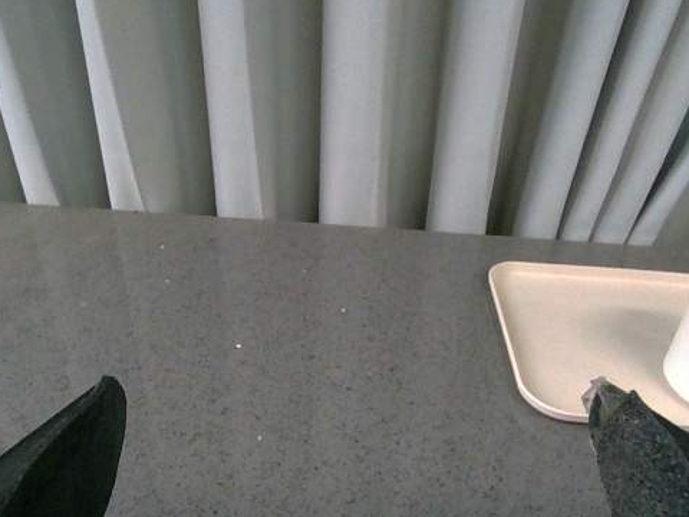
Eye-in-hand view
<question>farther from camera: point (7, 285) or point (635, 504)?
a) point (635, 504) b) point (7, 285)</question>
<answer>b) point (7, 285)</answer>
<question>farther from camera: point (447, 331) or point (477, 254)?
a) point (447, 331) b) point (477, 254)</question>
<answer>b) point (477, 254)</answer>
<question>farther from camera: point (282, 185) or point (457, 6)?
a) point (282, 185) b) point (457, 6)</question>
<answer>a) point (282, 185)</answer>
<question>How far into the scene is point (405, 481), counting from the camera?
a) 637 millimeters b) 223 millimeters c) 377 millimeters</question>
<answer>c) 377 millimeters</answer>
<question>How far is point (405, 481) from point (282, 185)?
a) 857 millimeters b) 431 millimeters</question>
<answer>b) 431 millimeters</answer>
